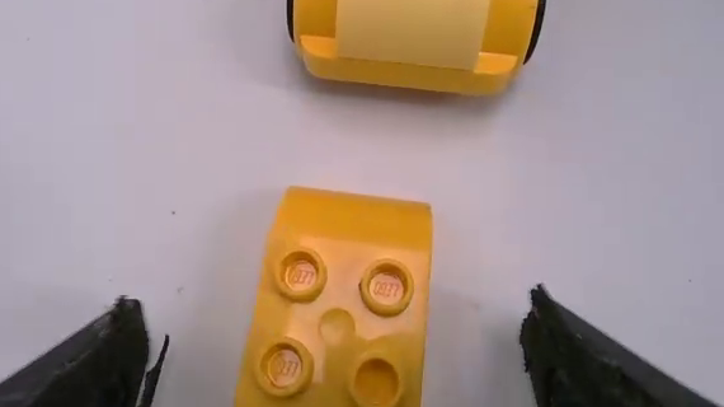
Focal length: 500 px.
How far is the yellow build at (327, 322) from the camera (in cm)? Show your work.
Actual size ≈ 2.9 cm
Edges: (255, 317), (424, 329)
Size in the image = √((424 − 255)² + (329 − 317)²) = 169 px
Depth = focal length × actual size / size in the image = 500 × 2.9 / 169 = 8.6 cm
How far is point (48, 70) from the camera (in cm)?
14.6
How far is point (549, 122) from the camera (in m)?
0.13
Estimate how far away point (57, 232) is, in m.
0.12
